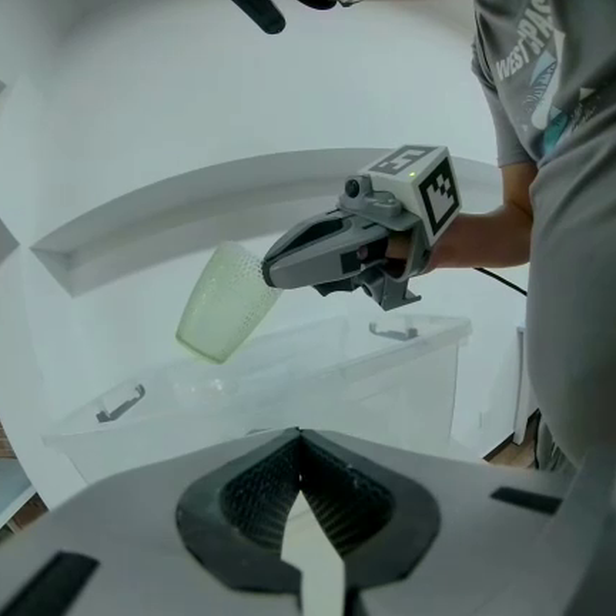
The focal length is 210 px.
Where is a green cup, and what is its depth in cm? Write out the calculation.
Location: (224, 305)
Opposite edges: (196, 284), (257, 324)
Size in the image = √((257 - 196)² + (324 - 284)²) = 73 px
Real size ≈ 6.7 cm
Depth = focal length × real size / size in the image = 210 × 6.7 / 73 = 19.3 cm
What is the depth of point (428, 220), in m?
0.155
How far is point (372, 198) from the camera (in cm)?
17.1
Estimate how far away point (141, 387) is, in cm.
45.0
